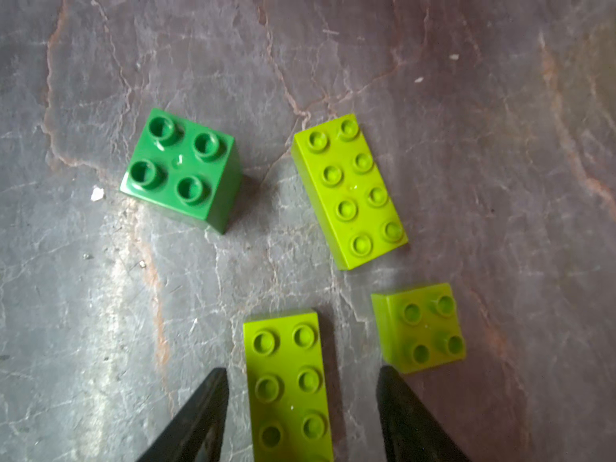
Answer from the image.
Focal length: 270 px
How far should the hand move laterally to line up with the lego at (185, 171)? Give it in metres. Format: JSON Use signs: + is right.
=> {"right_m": -0.042}
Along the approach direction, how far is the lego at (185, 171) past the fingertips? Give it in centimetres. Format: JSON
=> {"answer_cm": 3.2}
